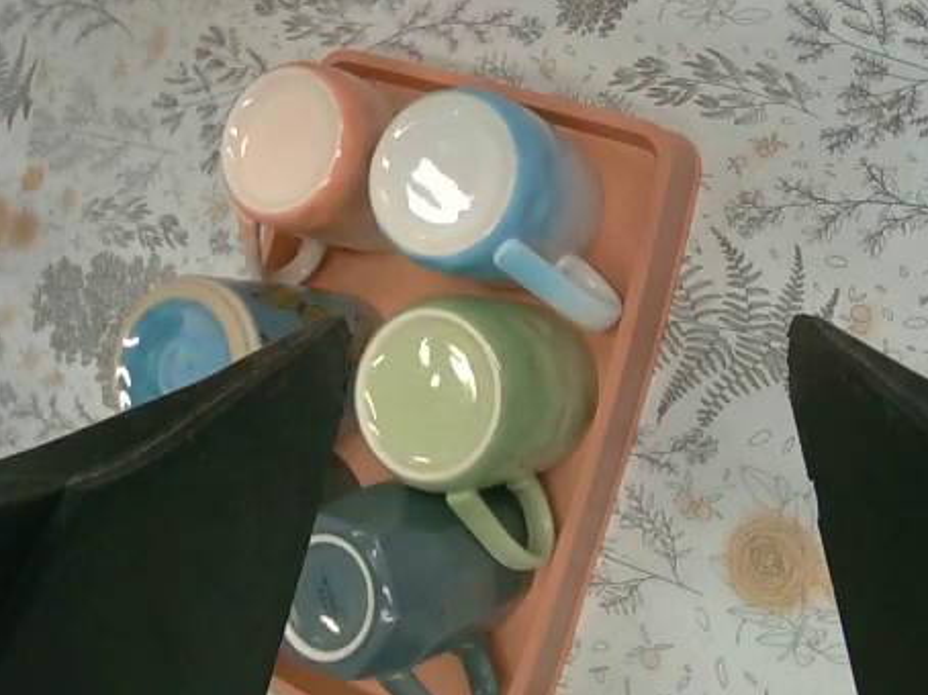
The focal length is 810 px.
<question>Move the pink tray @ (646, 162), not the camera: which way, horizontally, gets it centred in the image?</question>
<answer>Left</answer>
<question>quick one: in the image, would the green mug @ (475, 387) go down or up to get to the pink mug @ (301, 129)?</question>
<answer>Up</answer>
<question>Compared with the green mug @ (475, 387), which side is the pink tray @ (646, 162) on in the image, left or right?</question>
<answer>Right</answer>
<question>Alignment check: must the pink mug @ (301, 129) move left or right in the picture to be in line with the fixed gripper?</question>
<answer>Right</answer>
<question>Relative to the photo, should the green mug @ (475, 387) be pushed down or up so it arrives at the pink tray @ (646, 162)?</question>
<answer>Up</answer>
